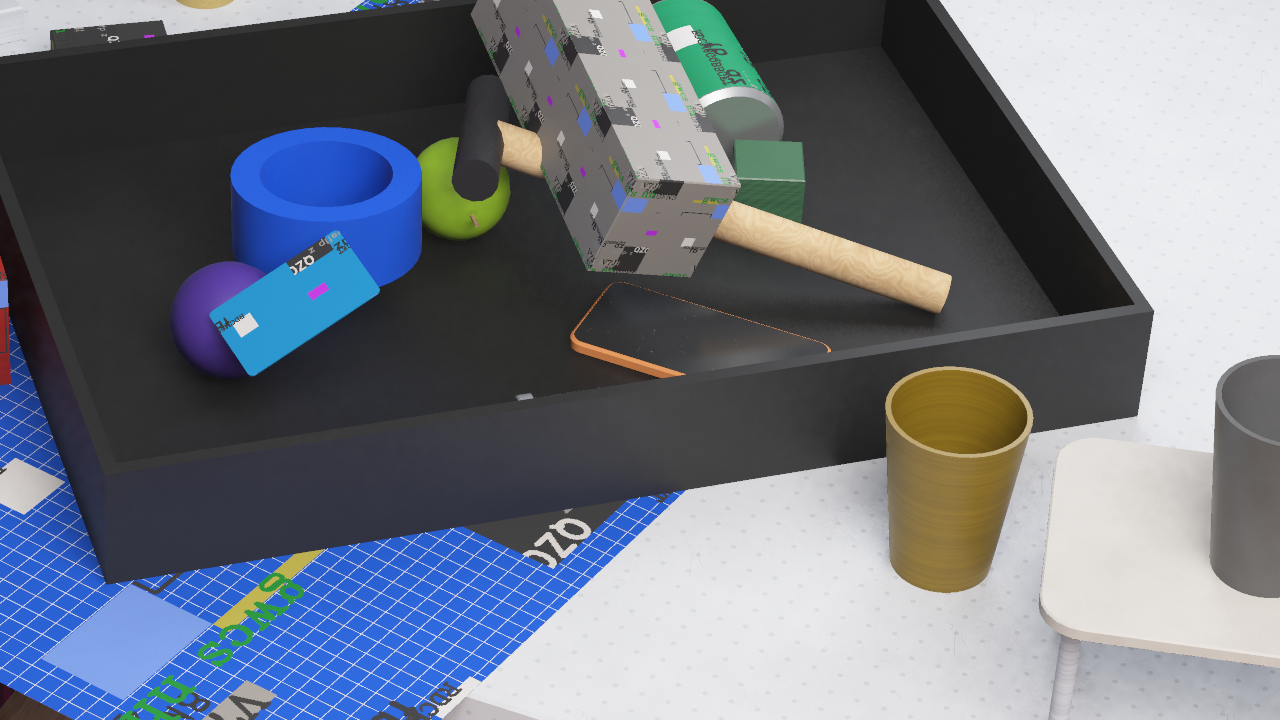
Guess how far the box at x=613, y=129 is from the lens. No need to be exact.
2.5m
What depth does the camera see point x=956, y=595 at? No need to be exact.
2.4m
For this image, determine the depth of point x=322, y=502. No need to be exact.
2.4m
Tell me the distance from the viewpoint to the hammer at x=736, y=228. No need to be exact.
2.6m
How far does the cube at x=770, y=176 lie from the point of view of this shot? No need to be exact.
2.6m
From the camera, how far is point x=946, y=577? No need to be exact.
2.4m
